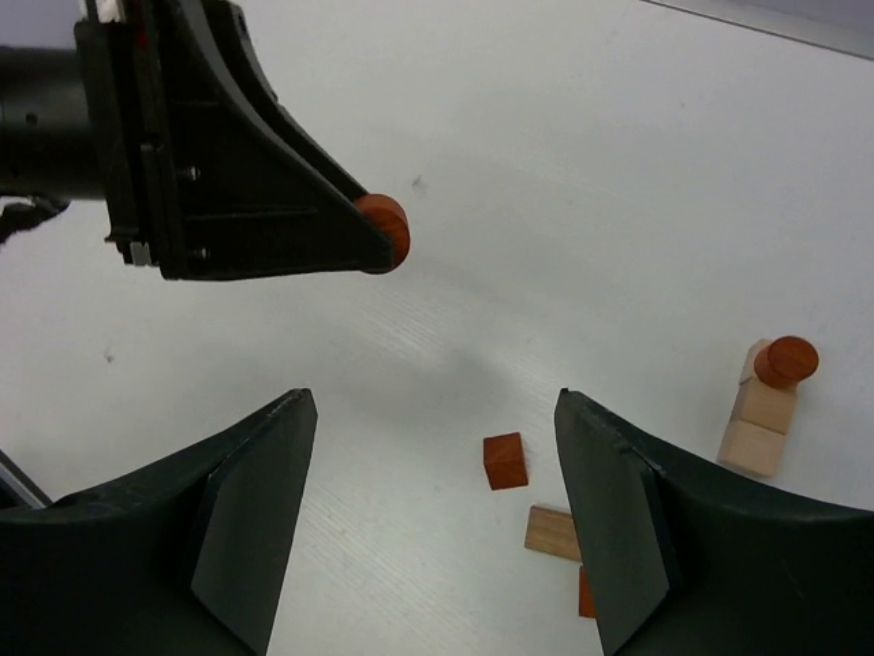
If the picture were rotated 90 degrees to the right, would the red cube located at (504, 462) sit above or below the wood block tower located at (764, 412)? above
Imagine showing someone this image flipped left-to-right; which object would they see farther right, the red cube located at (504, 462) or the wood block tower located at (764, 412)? the red cube
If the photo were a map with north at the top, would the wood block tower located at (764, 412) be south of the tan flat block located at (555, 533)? no
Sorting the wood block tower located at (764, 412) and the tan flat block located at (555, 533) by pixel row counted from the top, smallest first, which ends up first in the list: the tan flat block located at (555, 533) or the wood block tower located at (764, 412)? the wood block tower
